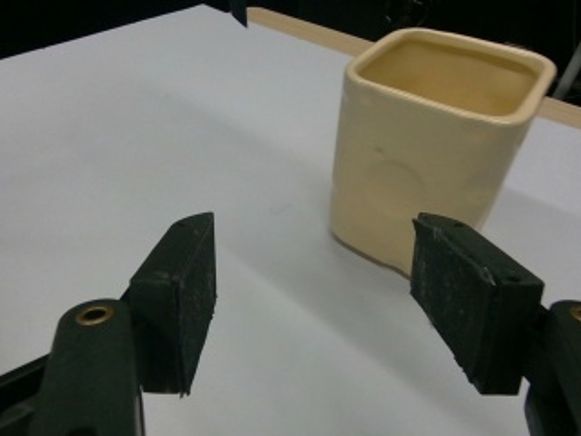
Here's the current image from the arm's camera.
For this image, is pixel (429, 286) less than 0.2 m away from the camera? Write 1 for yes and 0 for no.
1
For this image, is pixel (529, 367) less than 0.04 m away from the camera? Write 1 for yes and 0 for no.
0
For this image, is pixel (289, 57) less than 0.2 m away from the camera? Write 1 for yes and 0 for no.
0
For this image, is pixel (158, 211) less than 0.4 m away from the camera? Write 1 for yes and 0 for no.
1
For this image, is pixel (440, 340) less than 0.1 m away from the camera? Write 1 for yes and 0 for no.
0
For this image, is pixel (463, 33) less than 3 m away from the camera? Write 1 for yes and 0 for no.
1
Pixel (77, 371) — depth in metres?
0.053 m
